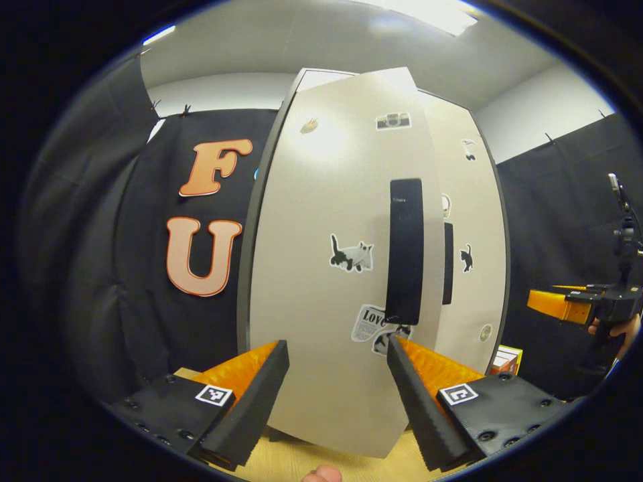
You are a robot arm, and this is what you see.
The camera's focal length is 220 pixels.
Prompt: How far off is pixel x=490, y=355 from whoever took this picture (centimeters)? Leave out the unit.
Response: 27.6

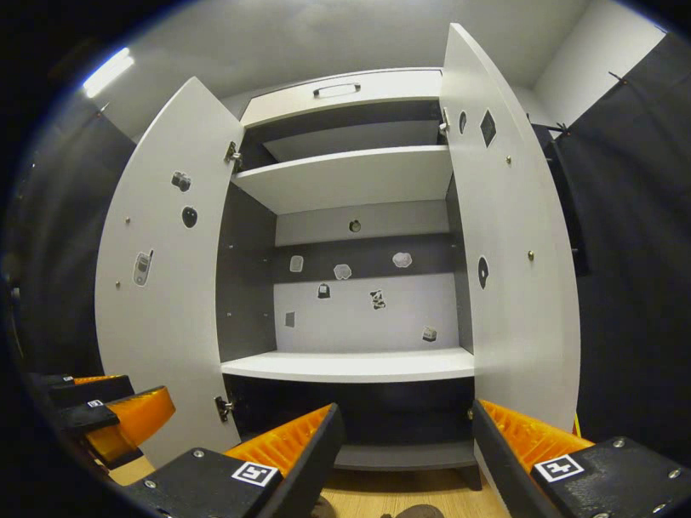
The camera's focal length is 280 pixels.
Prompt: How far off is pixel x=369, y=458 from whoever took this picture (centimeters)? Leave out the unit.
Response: 35.1

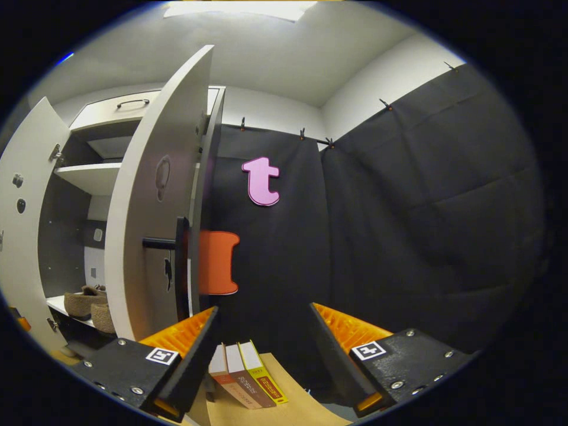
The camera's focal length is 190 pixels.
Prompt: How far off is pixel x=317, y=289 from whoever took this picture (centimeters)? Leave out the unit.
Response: 74.9

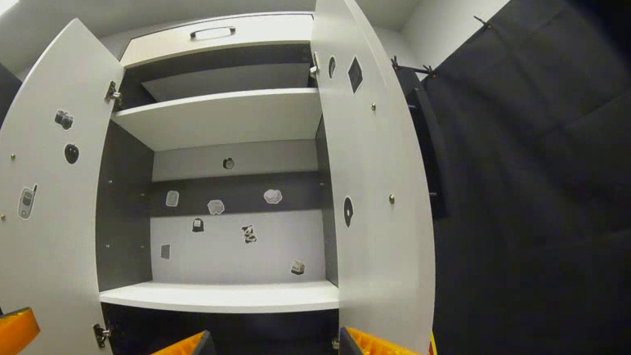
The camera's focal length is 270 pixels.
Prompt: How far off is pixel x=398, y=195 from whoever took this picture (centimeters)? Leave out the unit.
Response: 21.3

